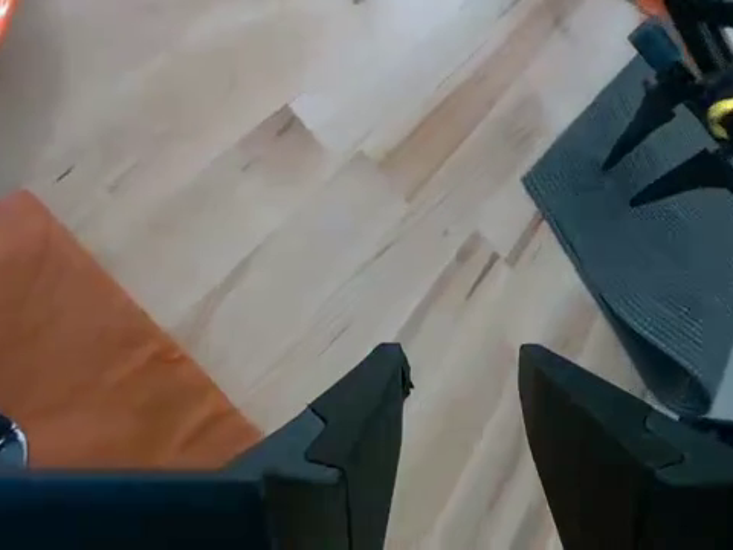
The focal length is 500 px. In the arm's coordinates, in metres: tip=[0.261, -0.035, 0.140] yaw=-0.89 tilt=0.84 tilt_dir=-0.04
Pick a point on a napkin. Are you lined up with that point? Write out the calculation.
Napkin: pixel (58, 352)
Spot straight below the gripper: (240, 385)
Gap right in the image ≈ -0.071 m
Gap up in the image ≈ 0.010 m
Image right, in the arm's axes = (cos(yaw), sin(yaw)) = (cos(-0.89), sin(-0.89)) = (0.629, -0.777)
Image up, in the arm's axes = (-sin(yaw), cos(yaw)) = (0.777, 0.629)
Move = gap right · image right + gap up · image up = -0.071 · (0.629, -0.777) + 0.010 · (0.777, 0.629) = (-0.037, 0.061) m
Goal = tip + move = (0.261, -0.035) + (-0.037, 0.061) = (0.224, 0.026) m
Length of the move = √((-0.037)² + 0.061²) = 0.071 m
Lined up (within 0.02 m)? 0.071 ≥ 0.02, so no
